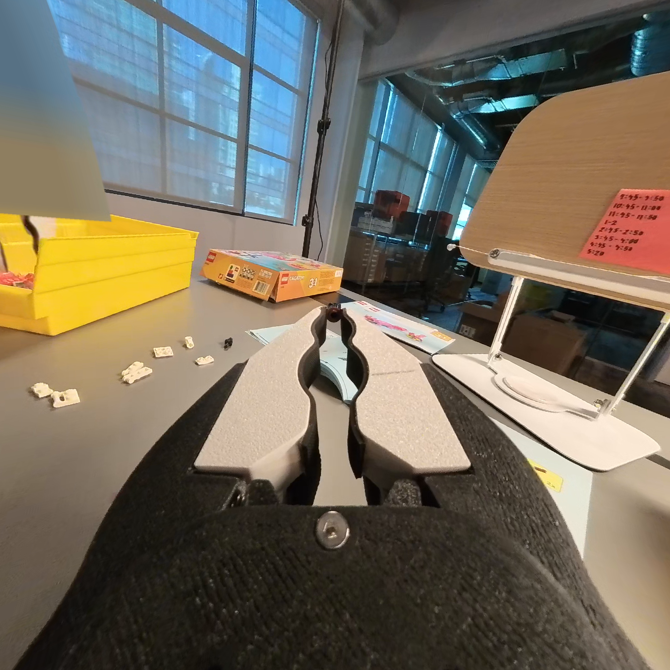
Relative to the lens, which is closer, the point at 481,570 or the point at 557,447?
the point at 481,570

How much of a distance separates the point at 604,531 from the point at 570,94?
0.483 m

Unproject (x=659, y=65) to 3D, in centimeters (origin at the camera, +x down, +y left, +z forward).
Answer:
(-253.7, -305.0, 264.6)

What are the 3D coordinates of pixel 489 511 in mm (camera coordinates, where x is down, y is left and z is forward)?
(35, -31, 56)

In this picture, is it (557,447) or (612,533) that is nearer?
(612,533)

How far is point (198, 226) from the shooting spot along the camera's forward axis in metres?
2.861

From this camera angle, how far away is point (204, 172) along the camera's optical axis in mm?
2807

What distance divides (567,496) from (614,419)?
21.1 cm

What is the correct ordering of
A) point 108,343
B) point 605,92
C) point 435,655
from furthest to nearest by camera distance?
point 605,92, point 108,343, point 435,655

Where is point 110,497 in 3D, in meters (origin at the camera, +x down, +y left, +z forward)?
(0.091, 0.125, 0.157)

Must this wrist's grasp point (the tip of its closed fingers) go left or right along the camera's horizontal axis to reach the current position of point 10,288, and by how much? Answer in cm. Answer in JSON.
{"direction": "left", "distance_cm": 29.9}

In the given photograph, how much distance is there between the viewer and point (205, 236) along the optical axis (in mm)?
2938

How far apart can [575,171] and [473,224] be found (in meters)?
0.120

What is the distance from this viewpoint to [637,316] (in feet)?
9.918

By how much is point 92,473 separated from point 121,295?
0.905ft

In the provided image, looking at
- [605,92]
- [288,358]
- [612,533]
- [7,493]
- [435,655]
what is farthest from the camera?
[605,92]

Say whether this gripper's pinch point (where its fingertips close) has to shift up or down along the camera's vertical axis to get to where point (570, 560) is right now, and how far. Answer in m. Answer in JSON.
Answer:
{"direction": "down", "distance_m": 0.053}

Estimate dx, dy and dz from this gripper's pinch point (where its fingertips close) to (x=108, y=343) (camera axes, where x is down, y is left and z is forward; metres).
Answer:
(0.023, 0.243, 0.149)

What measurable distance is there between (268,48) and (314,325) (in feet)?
12.968

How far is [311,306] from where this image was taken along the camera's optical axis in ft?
1.876

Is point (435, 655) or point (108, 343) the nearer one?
point (435, 655)

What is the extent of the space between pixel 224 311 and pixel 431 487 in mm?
448

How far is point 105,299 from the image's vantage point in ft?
1.132

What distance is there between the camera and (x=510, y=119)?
4.187m

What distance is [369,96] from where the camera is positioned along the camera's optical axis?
3.264 meters

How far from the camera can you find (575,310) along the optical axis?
136.60 inches

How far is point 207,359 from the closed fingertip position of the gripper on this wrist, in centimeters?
20.8
